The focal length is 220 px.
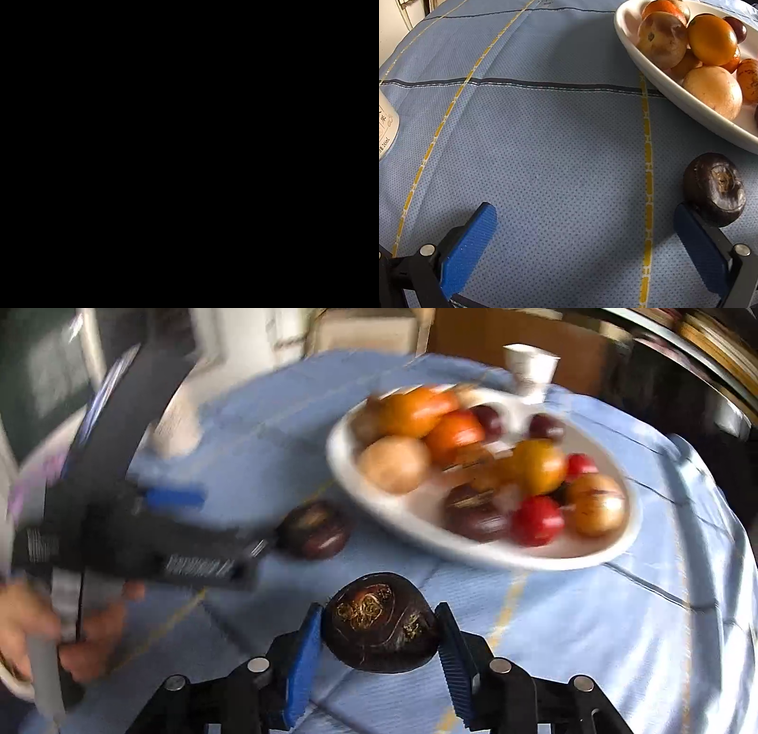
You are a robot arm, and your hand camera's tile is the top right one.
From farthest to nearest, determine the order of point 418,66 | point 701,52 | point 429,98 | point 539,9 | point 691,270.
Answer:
point 539,9
point 418,66
point 429,98
point 701,52
point 691,270

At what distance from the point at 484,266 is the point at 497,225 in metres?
0.03

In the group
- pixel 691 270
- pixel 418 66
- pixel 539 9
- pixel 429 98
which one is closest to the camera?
pixel 691 270

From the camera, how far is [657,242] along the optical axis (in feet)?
0.34

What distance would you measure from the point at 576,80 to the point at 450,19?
0.28m

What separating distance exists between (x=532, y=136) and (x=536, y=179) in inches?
1.27

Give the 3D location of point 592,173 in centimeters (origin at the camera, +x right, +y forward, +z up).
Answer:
(1.4, 12.8, -1.1)

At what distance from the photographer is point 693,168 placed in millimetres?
104

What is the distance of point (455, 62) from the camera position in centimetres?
20.0

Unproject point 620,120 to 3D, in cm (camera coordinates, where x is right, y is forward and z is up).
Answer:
(3.6, 14.7, 2.4)

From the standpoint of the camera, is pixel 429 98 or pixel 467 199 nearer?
pixel 467 199

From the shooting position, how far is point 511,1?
0.29 m

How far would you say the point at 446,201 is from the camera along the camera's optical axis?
12.3cm

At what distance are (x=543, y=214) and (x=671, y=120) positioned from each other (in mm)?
109

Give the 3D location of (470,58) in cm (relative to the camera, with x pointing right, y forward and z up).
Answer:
(-10.7, 20.1, 10.1)

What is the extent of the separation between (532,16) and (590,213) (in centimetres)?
25.9

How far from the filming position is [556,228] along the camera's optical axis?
113mm

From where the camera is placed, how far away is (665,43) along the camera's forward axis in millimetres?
121

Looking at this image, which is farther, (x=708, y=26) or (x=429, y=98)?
(x=429, y=98)

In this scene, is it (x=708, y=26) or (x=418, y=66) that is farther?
(x=418, y=66)

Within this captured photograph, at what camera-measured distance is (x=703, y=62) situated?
12.3cm

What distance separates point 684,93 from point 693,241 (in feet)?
0.27

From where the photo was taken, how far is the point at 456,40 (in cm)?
22.7
